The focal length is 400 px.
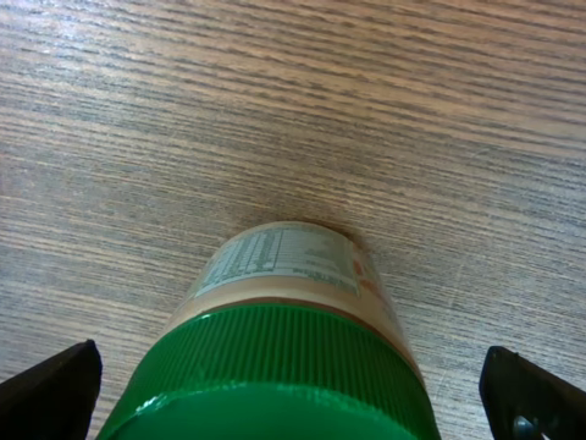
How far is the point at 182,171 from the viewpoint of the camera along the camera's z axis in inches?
5.29

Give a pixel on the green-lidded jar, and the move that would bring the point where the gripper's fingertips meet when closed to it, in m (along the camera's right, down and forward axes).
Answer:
[285,348], offset (0.000, -0.014, -0.031)

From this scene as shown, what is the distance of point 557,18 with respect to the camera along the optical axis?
0.382 feet

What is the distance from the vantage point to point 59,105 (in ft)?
0.428

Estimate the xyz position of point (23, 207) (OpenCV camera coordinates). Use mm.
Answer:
(-97, -5, 140)

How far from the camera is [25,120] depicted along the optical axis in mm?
132

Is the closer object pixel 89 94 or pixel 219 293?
pixel 219 293

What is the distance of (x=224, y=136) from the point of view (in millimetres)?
130

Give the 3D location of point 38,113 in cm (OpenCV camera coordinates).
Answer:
(-8.5, -3.6, 13.1)

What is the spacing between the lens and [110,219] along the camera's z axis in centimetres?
14.0

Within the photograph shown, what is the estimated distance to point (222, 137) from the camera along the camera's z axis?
13.0 cm

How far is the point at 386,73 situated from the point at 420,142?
2.4cm

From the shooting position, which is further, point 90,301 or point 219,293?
point 90,301

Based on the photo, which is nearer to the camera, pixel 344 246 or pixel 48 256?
pixel 344 246

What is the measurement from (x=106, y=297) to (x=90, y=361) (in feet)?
0.206

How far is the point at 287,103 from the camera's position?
0.126 metres

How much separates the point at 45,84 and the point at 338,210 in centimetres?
10.6

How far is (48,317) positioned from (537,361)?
18.7 cm
